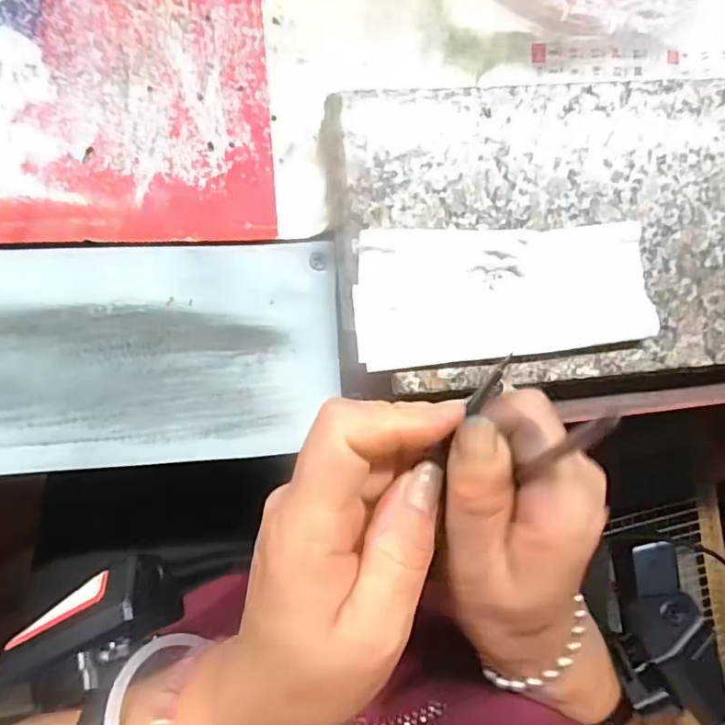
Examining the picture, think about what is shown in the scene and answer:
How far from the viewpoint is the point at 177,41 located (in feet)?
0.876

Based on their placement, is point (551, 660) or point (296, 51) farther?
point (296, 51)

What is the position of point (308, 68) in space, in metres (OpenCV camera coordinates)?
(-0.023, -0.133, 0.271)

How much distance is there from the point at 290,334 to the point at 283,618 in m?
0.125

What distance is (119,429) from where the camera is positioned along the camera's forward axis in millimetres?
257

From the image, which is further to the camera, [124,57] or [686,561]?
[686,561]

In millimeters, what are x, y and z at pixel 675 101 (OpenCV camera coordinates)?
(146, -121, 259)

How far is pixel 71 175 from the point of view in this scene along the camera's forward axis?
0.262 metres

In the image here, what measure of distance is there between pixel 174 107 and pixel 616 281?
0.695 ft

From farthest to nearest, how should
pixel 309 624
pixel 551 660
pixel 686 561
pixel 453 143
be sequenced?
pixel 686 561
pixel 453 143
pixel 551 660
pixel 309 624

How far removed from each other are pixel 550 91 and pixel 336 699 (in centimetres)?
25.8

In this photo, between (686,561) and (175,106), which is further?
(686,561)

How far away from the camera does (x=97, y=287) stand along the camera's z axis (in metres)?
0.256

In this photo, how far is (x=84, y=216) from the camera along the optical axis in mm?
261

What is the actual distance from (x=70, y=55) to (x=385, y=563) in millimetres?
249

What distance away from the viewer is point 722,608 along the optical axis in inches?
26.05

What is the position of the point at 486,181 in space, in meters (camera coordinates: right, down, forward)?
(0.056, -0.079, 0.252)

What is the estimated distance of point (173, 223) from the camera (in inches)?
10.38

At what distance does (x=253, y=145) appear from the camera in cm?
26.8

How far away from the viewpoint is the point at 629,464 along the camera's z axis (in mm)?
709

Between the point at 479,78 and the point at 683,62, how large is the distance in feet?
0.358

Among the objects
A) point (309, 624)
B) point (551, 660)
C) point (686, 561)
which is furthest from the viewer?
point (686, 561)
